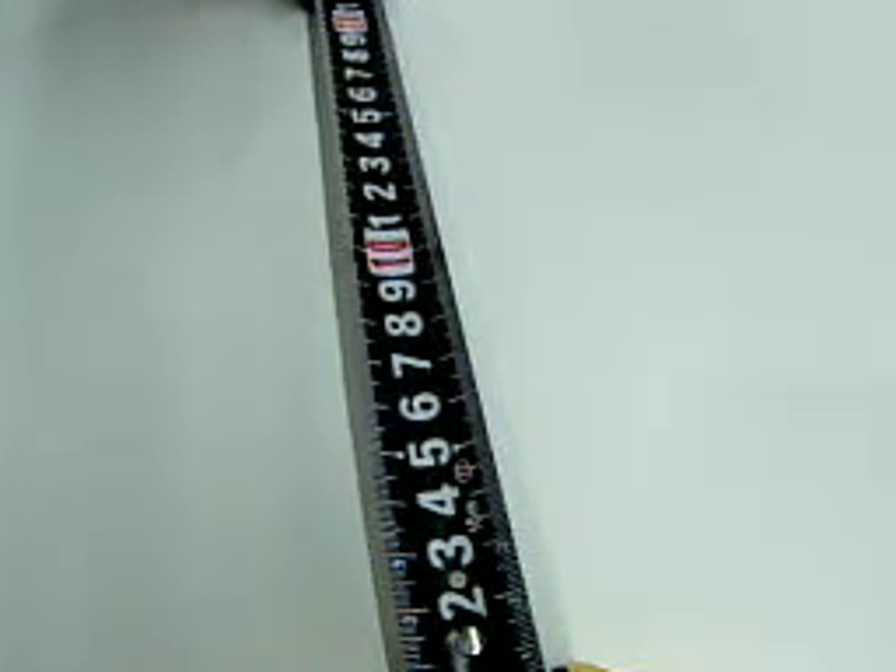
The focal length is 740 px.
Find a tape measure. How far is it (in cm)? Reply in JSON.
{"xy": [446, 558], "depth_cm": 12.6}
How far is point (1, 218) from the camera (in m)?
0.195
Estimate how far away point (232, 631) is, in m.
0.131
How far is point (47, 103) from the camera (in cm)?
22.2
